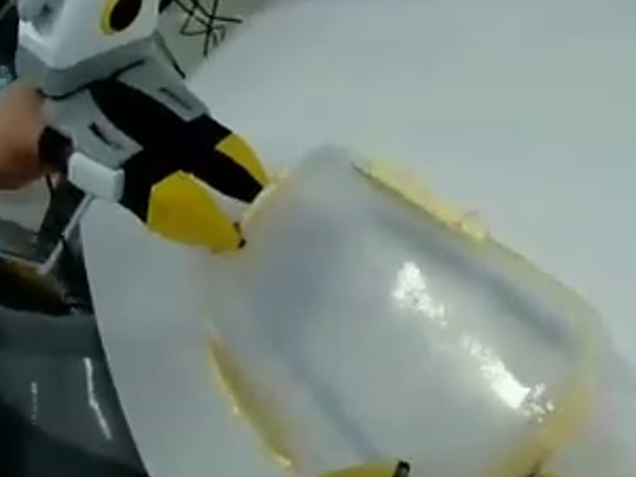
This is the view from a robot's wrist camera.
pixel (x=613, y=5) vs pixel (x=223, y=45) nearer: Pixel (x=613, y=5)
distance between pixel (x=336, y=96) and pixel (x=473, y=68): 5 inches
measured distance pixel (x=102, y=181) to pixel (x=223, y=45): 22 inches
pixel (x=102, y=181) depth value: 8 inches
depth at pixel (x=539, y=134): 9 inches
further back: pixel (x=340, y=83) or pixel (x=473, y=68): Pixel (x=340, y=83)
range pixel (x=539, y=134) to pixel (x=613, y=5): 6 inches
